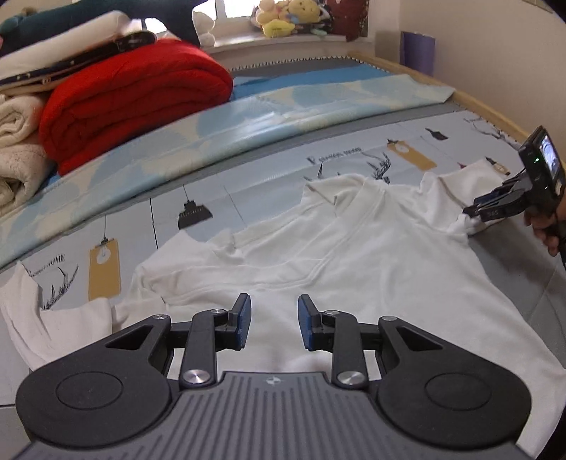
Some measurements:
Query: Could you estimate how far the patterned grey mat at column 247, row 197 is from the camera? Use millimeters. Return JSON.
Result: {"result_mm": 415}
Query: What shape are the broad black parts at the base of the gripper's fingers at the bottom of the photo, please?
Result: They are broad and rounded, each with a circular disc on top.
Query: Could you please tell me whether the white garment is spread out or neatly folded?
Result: The white garment is spread out, with some wrinkles.
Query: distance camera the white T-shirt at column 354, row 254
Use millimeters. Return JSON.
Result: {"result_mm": 324}
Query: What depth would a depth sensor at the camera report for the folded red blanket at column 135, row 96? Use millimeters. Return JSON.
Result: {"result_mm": 517}
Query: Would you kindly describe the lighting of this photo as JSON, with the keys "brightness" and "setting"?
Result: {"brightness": "bright", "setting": "indoor"}
